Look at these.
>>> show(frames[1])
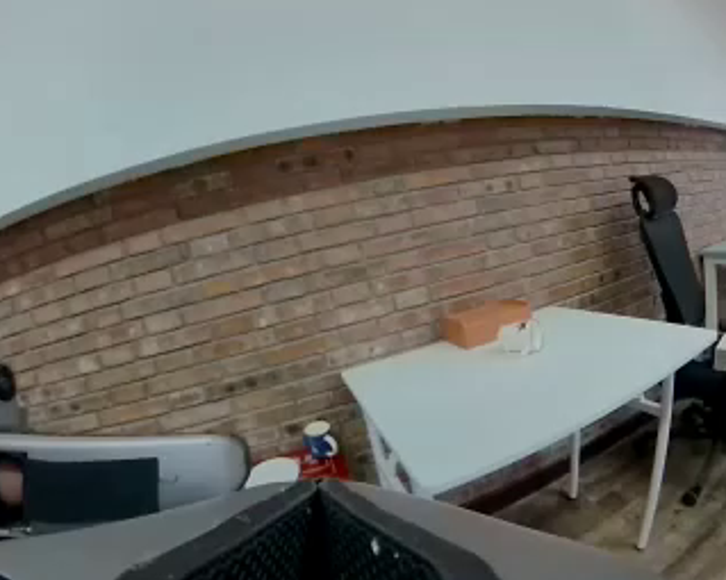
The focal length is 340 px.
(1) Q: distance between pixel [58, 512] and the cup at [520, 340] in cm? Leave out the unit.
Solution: 88.7
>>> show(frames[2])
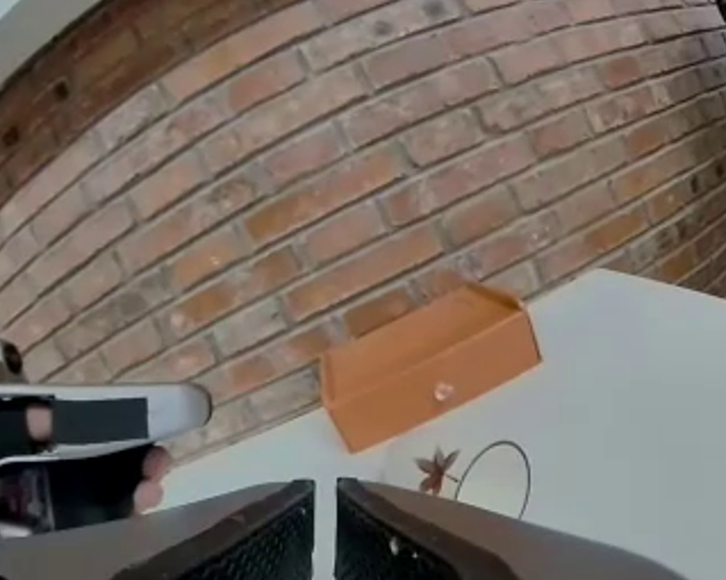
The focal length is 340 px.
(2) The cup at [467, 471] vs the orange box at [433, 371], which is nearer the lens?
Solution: cup
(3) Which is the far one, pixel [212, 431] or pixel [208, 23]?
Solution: pixel [212, 431]
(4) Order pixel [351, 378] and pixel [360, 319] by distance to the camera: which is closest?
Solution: pixel [351, 378]
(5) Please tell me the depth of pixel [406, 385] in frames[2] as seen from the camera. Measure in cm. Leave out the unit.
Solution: 35.7
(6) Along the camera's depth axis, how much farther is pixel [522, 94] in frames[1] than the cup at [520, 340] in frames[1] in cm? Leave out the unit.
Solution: 17.9
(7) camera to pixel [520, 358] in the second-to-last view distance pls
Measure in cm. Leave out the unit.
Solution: 81.6
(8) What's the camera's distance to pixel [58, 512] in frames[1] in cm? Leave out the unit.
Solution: 6.6
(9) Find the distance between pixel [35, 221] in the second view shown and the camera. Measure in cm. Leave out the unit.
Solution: 39.5
